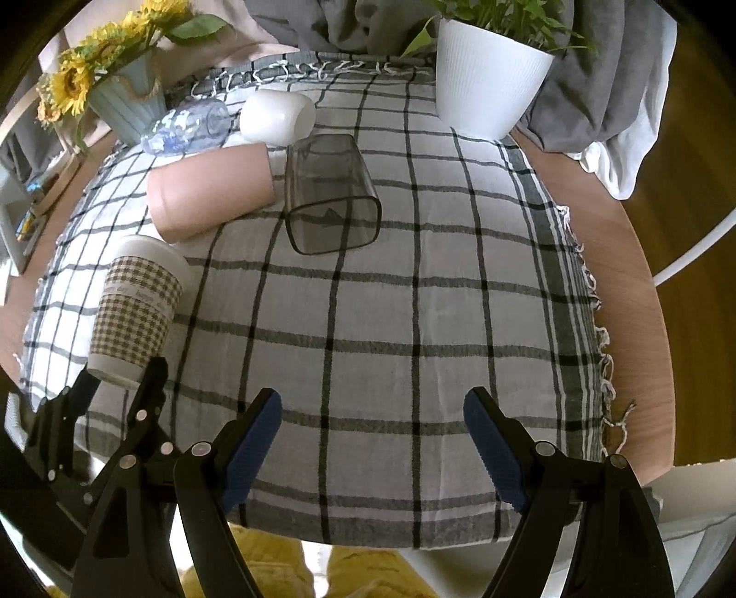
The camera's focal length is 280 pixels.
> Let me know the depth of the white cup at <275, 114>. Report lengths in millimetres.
220
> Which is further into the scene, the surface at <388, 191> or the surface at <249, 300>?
surface at <388, 191>
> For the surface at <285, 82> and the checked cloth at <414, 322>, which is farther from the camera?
surface at <285, 82>
